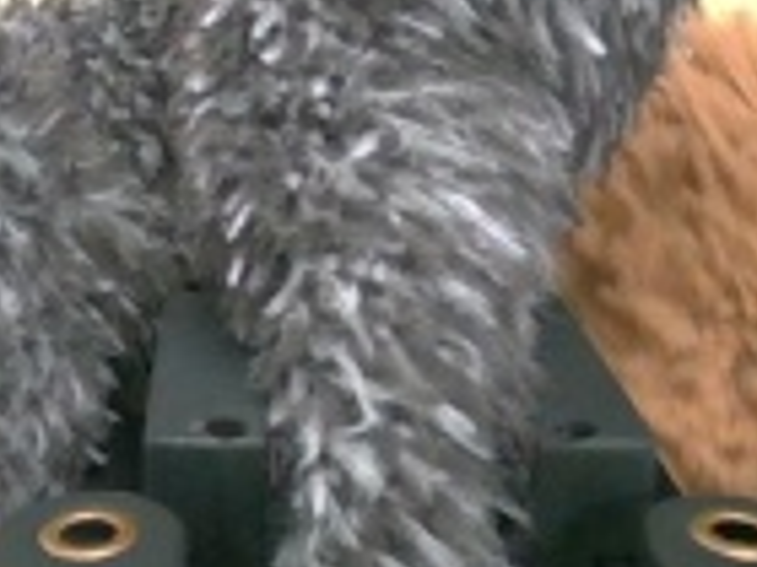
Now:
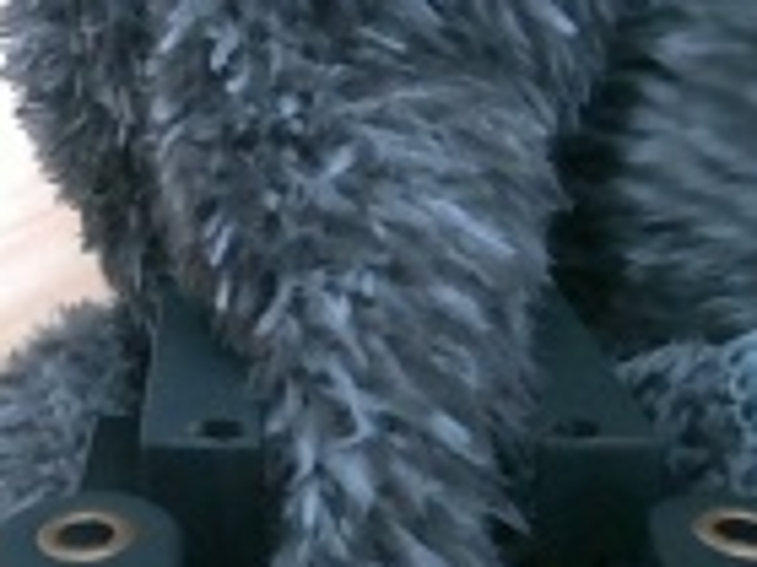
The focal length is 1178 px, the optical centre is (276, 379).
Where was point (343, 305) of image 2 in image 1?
moved
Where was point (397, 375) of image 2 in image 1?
moved
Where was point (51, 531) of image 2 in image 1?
on the gripper
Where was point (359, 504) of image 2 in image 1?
moved
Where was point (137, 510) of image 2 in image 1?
on the gripper
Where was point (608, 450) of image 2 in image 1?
on the gripper
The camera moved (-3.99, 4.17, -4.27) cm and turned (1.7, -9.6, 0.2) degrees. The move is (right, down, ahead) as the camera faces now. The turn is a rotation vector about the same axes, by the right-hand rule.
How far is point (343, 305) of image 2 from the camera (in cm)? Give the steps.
In image 1: it moved, so can't triangulate
Estimated depth ≈ 8.6 cm
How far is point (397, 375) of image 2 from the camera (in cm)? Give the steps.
In image 1: it moved, so can't triangulate
Estimated depth ≈ 8.4 cm
